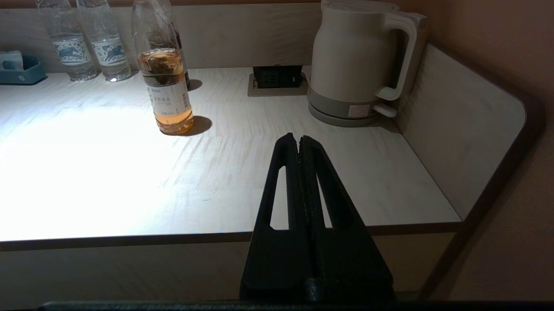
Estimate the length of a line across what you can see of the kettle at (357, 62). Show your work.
Actual size ≈ 16.9 cm
Edges: (312, 54), (415, 74)
Apparent size = √((415 − 312)² + (74 − 54)²) = 105 px
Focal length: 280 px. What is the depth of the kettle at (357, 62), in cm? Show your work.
Depth = focal length × actual size ÷ apparent size = 280 × 16.9 ÷ 105 = 45.1 cm
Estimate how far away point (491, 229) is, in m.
0.32
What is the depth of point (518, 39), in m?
0.28
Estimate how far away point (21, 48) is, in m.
0.68
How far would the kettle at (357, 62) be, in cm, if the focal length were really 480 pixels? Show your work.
Depth = focal length × actual size ÷ apparent size = 480 × 16.9 ÷ 105 = 77.3 cm
